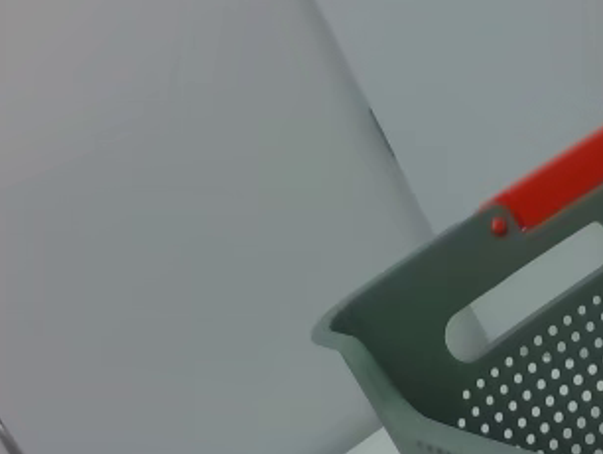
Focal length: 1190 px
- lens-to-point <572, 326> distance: 61.9 cm.
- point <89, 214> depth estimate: 91.0 cm.
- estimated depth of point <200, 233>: 93.8 cm.
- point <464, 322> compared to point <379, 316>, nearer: Point <379, 316>.
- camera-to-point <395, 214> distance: 99.1 cm.
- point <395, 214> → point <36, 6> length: 31.9 cm.
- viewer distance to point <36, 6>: 89.5 cm.
